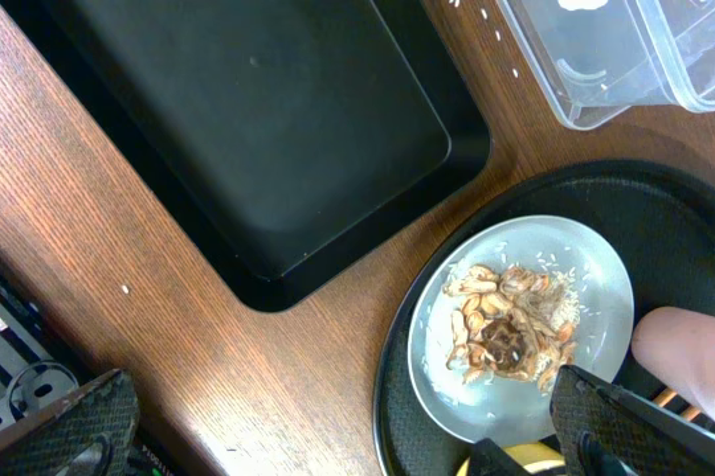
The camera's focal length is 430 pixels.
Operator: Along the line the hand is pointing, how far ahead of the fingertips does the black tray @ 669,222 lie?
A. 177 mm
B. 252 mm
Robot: B
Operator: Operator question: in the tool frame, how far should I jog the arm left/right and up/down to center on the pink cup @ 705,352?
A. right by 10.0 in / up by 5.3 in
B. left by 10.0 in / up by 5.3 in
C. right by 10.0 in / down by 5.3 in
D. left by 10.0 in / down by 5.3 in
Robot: C
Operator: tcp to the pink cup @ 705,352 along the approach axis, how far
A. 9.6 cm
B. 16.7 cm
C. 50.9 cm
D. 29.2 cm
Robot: B
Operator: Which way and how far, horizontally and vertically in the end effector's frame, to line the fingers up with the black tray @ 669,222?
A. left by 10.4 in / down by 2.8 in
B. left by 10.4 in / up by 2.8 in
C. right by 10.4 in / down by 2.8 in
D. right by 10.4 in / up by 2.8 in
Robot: C
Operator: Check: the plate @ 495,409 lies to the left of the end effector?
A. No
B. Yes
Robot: A
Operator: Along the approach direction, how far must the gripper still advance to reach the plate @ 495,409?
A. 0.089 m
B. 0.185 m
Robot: B
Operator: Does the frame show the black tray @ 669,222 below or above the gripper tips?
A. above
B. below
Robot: A
